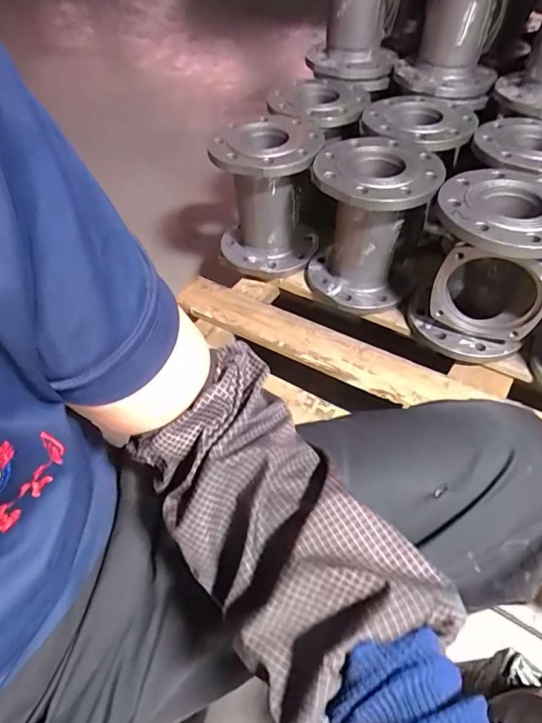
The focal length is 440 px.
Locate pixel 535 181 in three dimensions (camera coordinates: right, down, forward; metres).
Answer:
(0.368, -0.250, 0.619)

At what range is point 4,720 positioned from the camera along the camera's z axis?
0.828 ft

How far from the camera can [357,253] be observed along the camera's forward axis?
728 mm

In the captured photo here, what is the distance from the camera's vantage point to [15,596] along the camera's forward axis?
19.5cm

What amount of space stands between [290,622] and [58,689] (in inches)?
6.96

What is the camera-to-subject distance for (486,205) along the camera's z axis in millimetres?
611

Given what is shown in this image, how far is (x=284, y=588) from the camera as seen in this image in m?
0.200

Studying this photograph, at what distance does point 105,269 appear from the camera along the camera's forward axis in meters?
0.204

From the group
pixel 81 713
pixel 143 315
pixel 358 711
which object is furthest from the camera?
pixel 81 713

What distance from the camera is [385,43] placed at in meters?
0.886

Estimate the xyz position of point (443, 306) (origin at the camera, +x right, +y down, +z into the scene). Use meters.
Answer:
(0.270, -0.086, 0.695)

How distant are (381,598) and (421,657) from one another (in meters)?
0.027

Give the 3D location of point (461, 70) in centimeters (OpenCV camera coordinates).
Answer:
(32.5, -49.7, 76.0)

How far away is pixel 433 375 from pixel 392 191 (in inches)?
10.89

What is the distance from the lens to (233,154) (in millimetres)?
694

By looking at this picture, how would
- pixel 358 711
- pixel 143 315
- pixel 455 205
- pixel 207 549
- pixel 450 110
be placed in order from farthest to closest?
pixel 450 110
pixel 455 205
pixel 207 549
pixel 143 315
pixel 358 711

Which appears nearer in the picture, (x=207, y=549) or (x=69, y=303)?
(x=69, y=303)

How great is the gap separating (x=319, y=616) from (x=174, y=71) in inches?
80.59

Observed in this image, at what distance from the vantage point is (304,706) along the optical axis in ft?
0.593

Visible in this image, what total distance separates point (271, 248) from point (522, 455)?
2.034 feet

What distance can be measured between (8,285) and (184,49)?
2.075 metres

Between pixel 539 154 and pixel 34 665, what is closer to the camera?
pixel 34 665

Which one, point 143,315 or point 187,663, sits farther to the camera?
point 187,663
